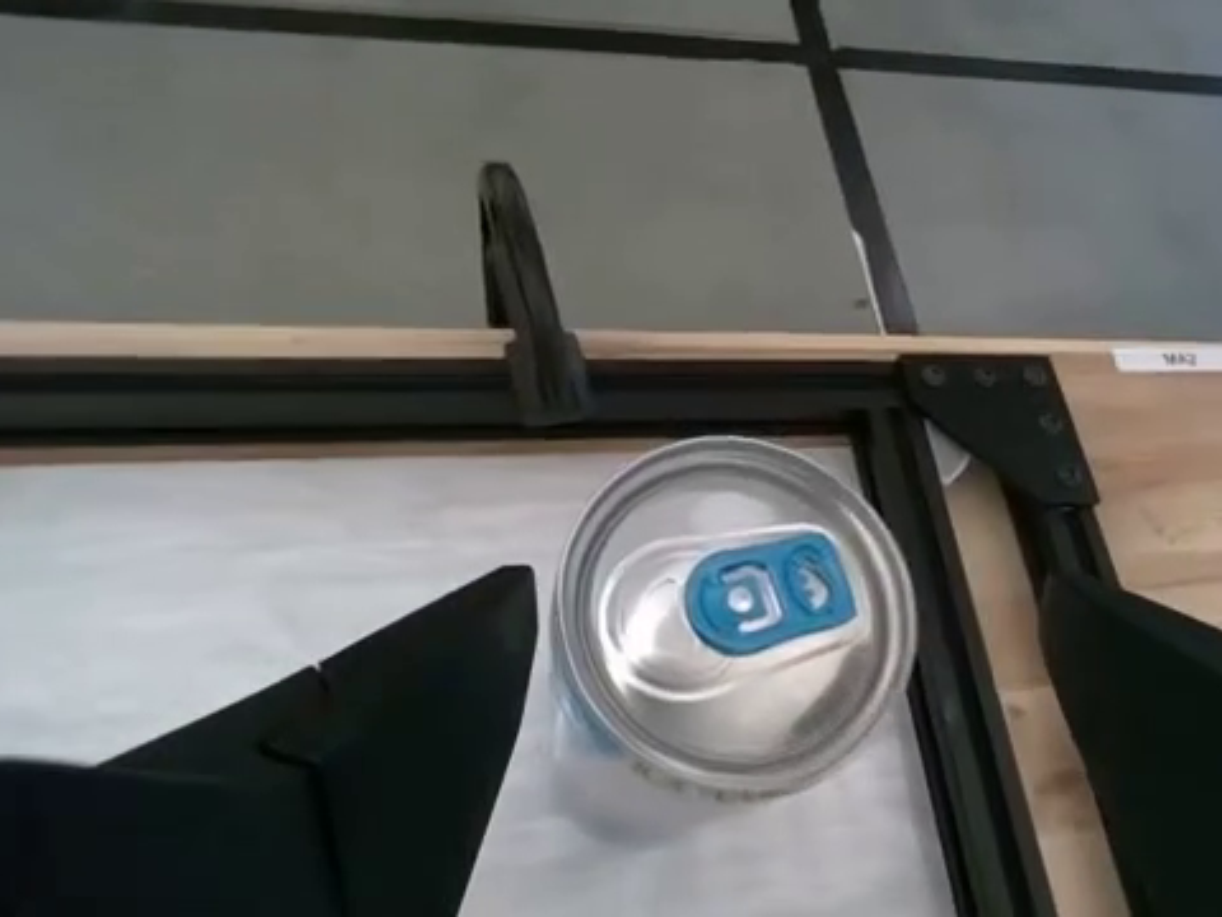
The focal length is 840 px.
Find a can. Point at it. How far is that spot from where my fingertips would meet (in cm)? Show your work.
Where the fingertips would meet: at (803, 602), depth: about 10.9 cm
Can: at (734, 620), depth: about 12.5 cm
Ahead = object depth - fingertip depth = 12.5 - 10.9 = 1.6 cm
Right of the fingertips: about -0.9 cm
Down from the fingertips: about 0.6 cm
Straight-line distance = sqrt(ahead^2 + right^2 + down^2) = sqrt(1.6^2 + (-0.9)^2 + 0.6^2) = 1.9 cm
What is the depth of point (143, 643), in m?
0.228
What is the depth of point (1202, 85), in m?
2.112
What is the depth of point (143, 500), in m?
0.247
